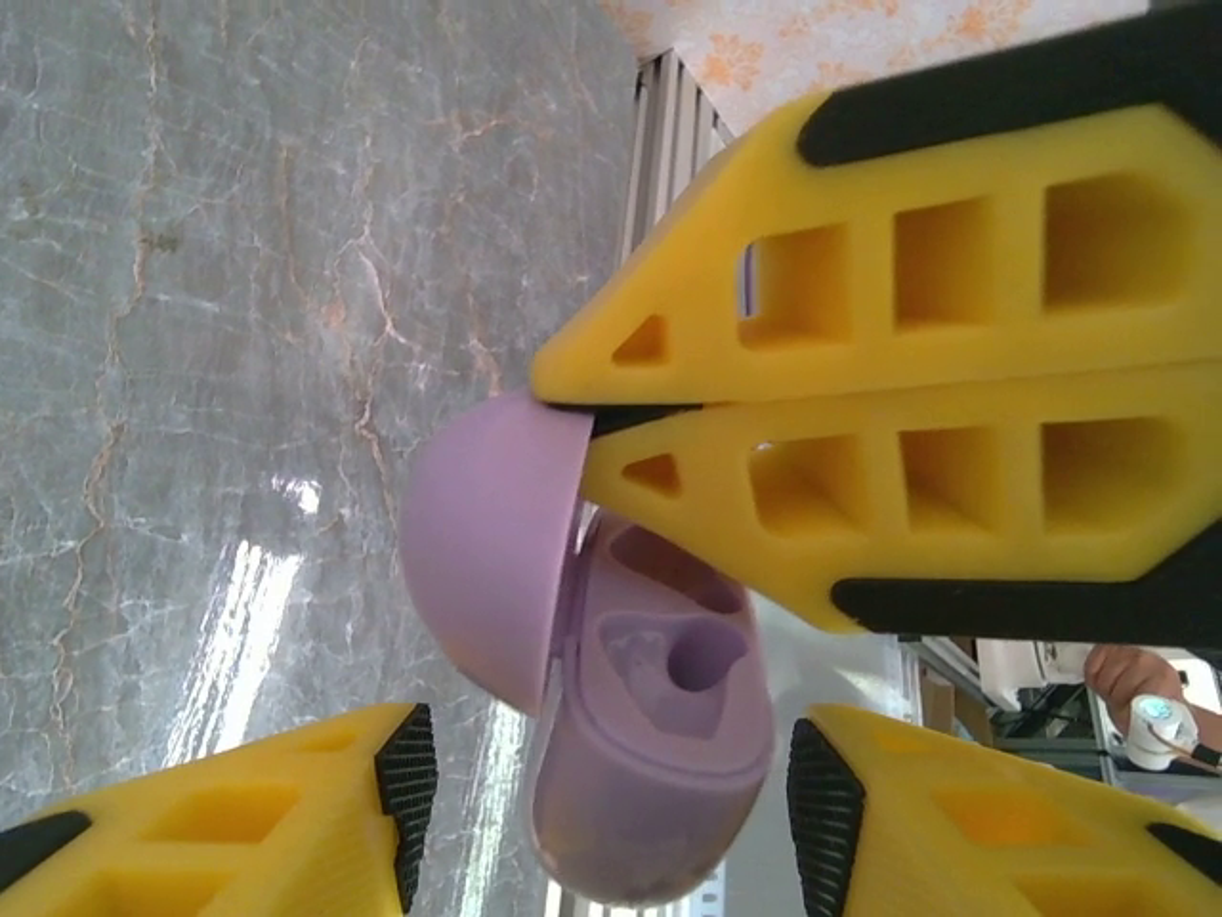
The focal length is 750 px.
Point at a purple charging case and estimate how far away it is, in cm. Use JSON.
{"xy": [652, 755], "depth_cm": 6.1}
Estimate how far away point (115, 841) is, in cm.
6.0
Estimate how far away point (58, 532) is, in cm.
20.5
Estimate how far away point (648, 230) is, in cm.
52.1
